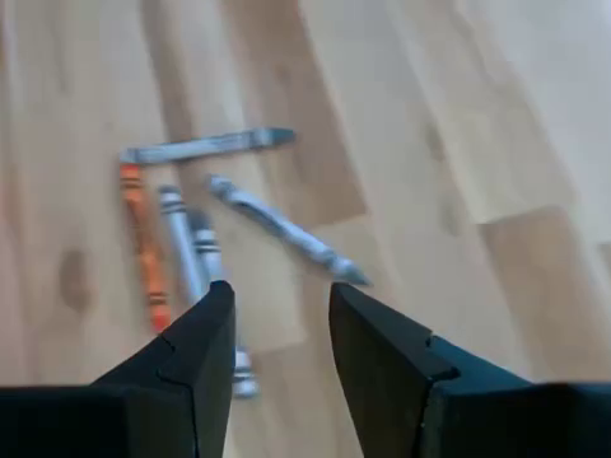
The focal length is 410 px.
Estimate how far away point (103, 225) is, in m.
0.217
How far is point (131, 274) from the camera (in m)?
0.209
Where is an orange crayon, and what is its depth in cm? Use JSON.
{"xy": [149, 258], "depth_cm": 20.3}
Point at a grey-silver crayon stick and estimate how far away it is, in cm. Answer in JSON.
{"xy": [246, 386], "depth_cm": 18.8}
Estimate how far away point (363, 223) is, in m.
0.195
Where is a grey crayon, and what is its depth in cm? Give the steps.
Pixel: (246, 204)
Opposite edges: (208, 179), (366, 284)
Apparent size = √((366 - 208)² + (284 - 179)²) = 190 px
True size ≈ 9.3 cm
Depth = focal length × true size / apparent size = 410 × 9.3 / 190 = 20.1 cm
